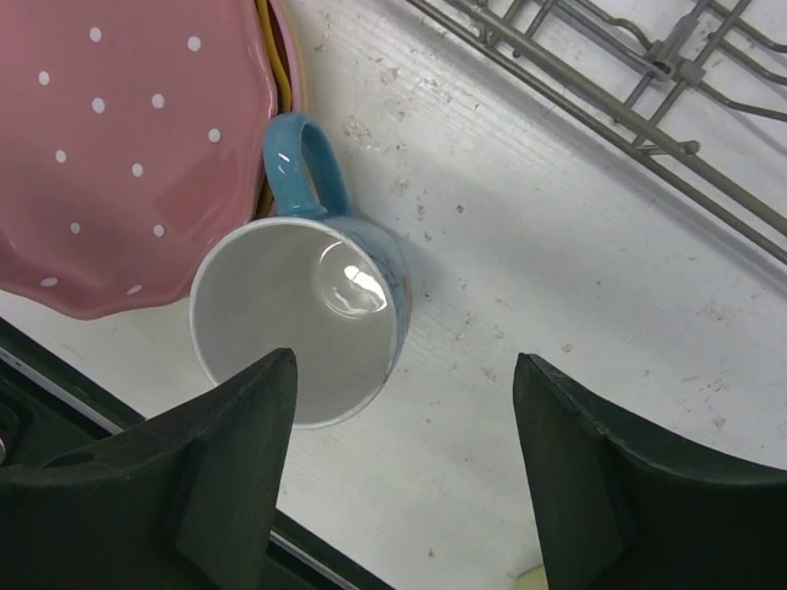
Seen in this image, does the gripper lie left or right of the pink dotted plate at pixel 86,107?

right

Direction in the image for moving the mug at pixel 300,288 to the pink dotted plate at pixel 86,107? Answer up or down.

up

When the pink dotted plate at pixel 86,107 is moved to the mug at pixel 300,288, does it go right or left in the photo?

right

Is it true that advancing the gripper 30 cm would make its fingertips undershoot the pink dotted plate at pixel 86,107?

no

